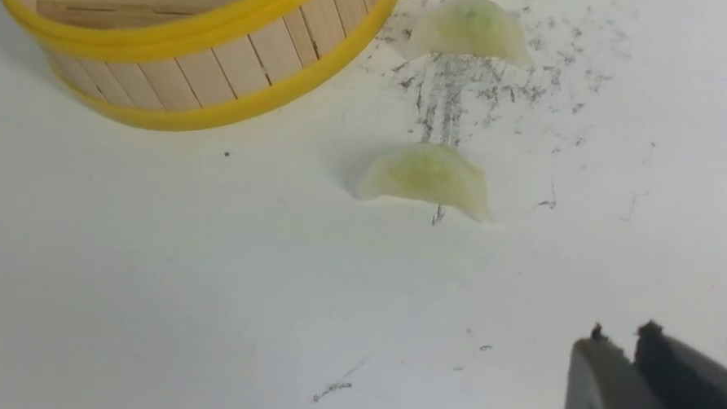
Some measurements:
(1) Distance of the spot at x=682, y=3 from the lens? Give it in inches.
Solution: The spot at x=682, y=3 sits about 14.7 inches away.
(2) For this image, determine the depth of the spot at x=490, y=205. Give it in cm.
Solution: Estimated at 33.3 centimeters.
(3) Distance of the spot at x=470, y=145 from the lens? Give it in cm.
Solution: Looks like 35.4 centimeters.
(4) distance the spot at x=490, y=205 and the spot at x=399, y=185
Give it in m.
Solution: The distance is about 0.041 meters.
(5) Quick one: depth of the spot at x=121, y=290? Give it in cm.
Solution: Around 35.2 centimeters.
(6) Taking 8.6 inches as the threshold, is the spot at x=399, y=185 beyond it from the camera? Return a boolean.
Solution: true
